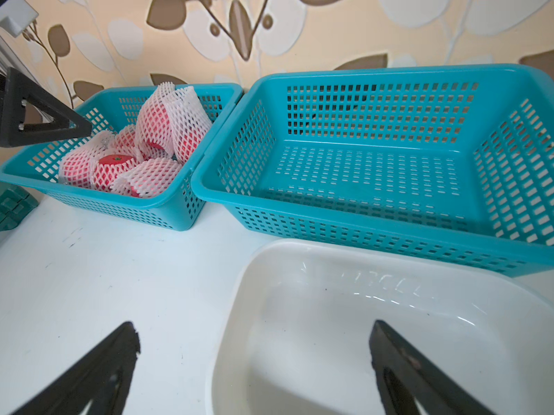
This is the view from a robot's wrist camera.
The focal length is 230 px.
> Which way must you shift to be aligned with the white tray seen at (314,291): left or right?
Right
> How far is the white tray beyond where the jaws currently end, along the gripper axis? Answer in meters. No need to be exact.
0.13 m
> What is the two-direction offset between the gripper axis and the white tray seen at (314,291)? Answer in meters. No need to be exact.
0.07 m right, 0.11 m down
